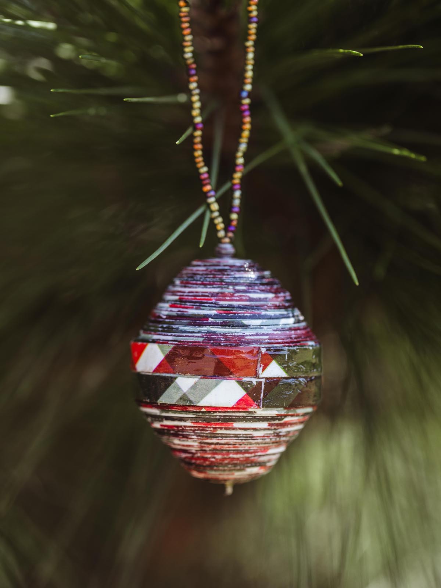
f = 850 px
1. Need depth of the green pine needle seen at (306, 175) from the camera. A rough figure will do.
Close to 22 centimetres.
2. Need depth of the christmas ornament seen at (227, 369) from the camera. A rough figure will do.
Close to 21 centimetres.
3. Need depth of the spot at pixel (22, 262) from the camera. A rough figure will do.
Close to 28 centimetres.
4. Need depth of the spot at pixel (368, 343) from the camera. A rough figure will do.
Close to 27 centimetres.
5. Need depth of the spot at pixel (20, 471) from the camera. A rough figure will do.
Close to 27 centimetres.
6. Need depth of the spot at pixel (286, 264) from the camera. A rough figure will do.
Close to 30 centimetres.
